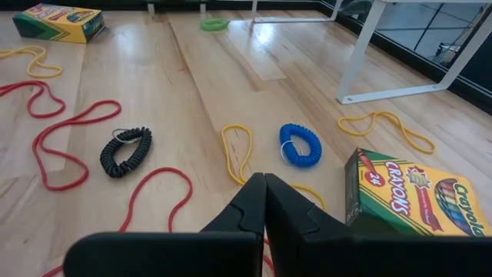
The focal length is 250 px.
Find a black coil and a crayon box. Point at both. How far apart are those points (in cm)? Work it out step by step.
Black coil: at (117, 171), depth ≈ 20.7 cm
Crayon box: at (410, 199), depth ≈ 19.1 cm
Gap in the image plane ≈ 23.6 cm
Depth gap = 20.7 − 19.1 = 1.6 cm
Straight-line distance = √(gap in the image plane² + depth gap²) = √(23.6² + 1.6²) = 23.7 cm
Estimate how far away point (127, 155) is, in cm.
22.8
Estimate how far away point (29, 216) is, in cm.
17.9
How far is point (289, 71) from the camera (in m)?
0.385
